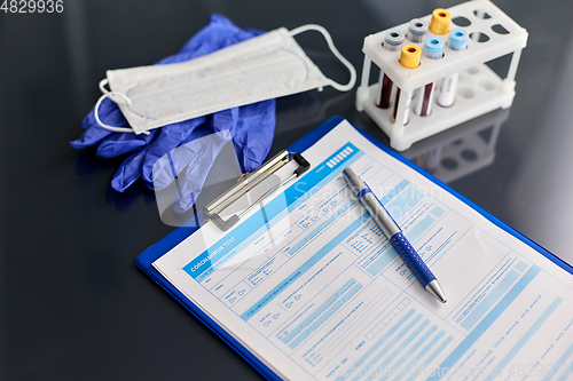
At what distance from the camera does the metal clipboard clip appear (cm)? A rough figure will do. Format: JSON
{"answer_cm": 56}
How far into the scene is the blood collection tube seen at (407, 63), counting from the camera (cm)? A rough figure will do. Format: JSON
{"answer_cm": 55}
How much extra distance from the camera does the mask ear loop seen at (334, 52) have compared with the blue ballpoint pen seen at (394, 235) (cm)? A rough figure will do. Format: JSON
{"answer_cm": 13}
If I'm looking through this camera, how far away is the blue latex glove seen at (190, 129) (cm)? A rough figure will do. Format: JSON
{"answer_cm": 59}
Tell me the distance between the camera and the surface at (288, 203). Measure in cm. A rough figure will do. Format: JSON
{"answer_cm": 56}
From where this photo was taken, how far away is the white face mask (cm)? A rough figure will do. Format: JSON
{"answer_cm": 63}
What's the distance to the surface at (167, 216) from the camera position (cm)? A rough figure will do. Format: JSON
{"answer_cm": 56}
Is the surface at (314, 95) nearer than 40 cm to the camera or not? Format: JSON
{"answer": false}
